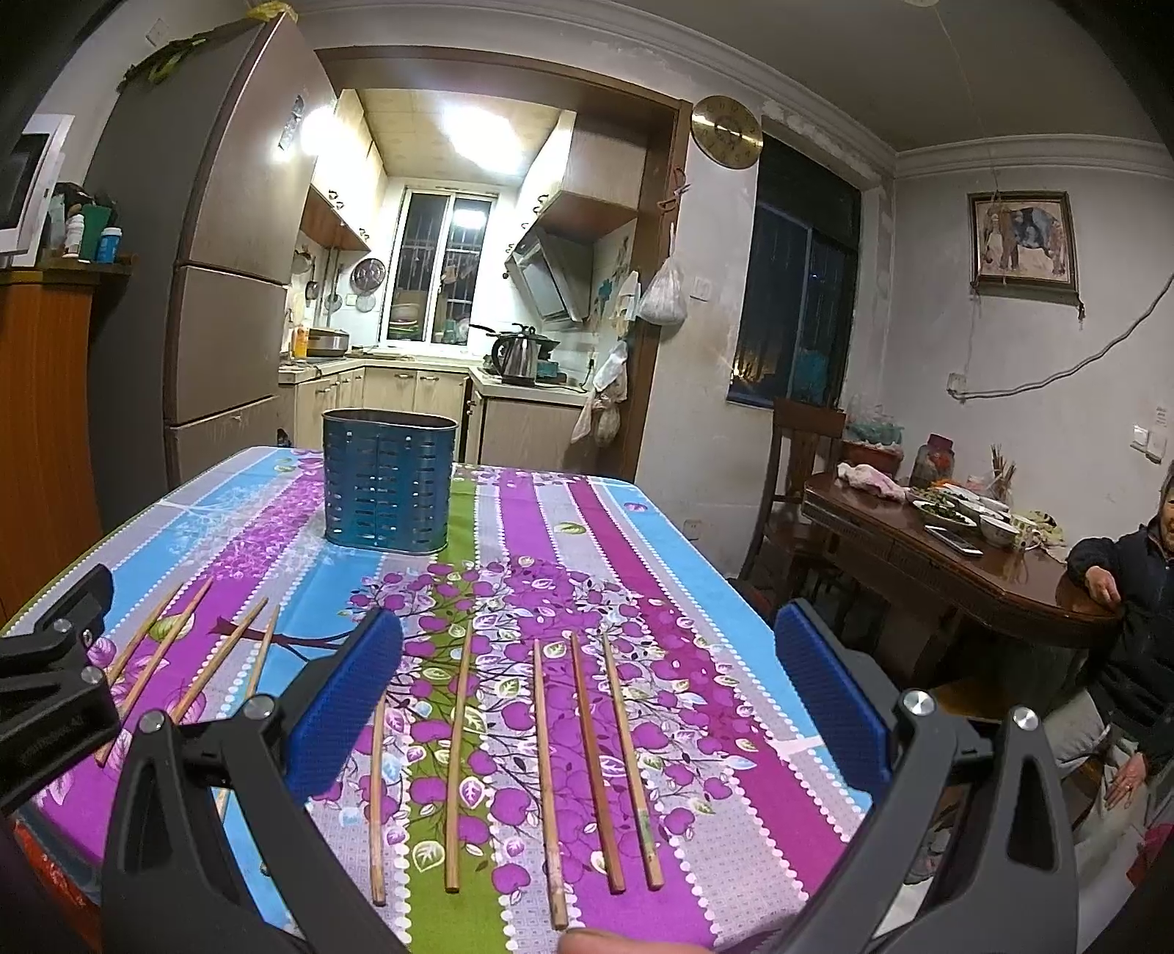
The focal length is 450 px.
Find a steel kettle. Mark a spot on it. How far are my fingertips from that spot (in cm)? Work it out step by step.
Where the fingertips would meet: at (593, 610), depth ≈ 12.9 cm
Steel kettle: at (515, 352), depth ≈ 190.5 cm
Ahead = object depth - fingertip depth = 190.5 - 12.9 = 177.6 cm
Right of the fingertips ≈ -32.8 cm
Down from the fingertips ≈ -62.1 cm
Straight-line distance = √(ahead² + right² + down²) = √(177.6² + (-32.8)² + (-62.1)²) = 191.0 cm
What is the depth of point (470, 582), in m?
0.435
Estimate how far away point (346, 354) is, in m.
2.946
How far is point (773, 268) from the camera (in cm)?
175.9
